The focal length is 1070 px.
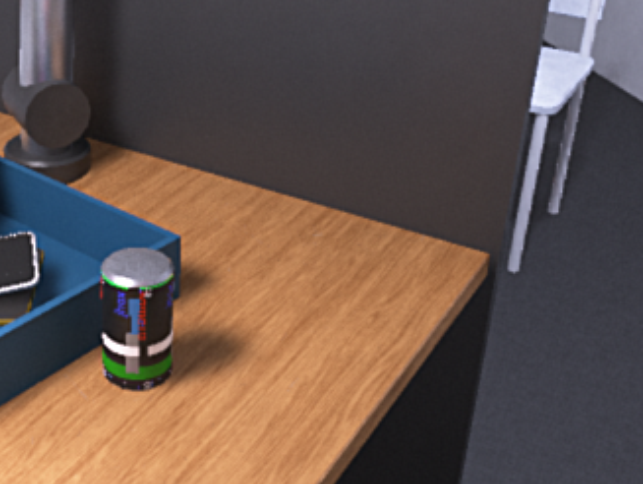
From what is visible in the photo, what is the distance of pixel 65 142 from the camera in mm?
1325

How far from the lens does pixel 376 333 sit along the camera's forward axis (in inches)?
44.01

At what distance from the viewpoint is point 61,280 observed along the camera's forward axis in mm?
1143

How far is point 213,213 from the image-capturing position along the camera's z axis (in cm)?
131.2

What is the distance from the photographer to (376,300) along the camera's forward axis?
3.850ft

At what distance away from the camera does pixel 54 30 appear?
49.66 inches

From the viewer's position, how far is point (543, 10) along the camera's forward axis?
1.136 metres
